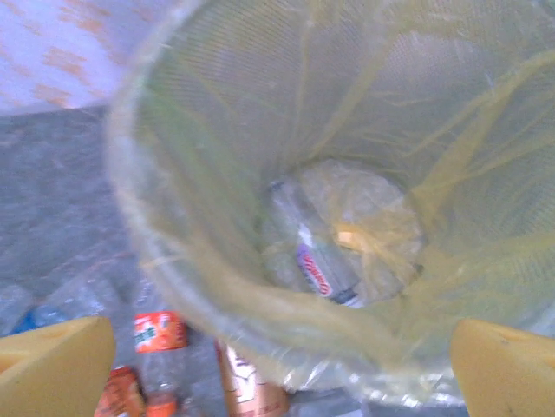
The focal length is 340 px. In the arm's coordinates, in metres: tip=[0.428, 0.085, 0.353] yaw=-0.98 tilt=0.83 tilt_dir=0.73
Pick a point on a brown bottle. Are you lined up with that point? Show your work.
Brown bottle: pixel (251, 397)
Going straight down, the gripper lands at: (300, 334)
Error right in the image ≈ -0.069 m
Error up in the image ≈ -0.058 m
Image right, in the arm's axes = (cos(yaw), sin(yaw)) = (cos(-0.98), sin(-0.98)) = (0.557, -0.830)
Image up, in the arm's axes = (-sin(yaw), cos(yaw)) = (0.830, 0.557)
Move = error right × image right + error up × image up = -0.069 × (0.557, -0.830) + (-0.058) × (0.830, 0.557) = (-0.087, 0.025) m
Target = tip + move = (0.428, 0.085) + (-0.087, 0.025) = (0.341, 0.110) m
Length of the move = √((-0.087)² + 0.025²) = 0.091 m
Lined up (within 0.02 m)? 0.091 ≥ 0.02, so no
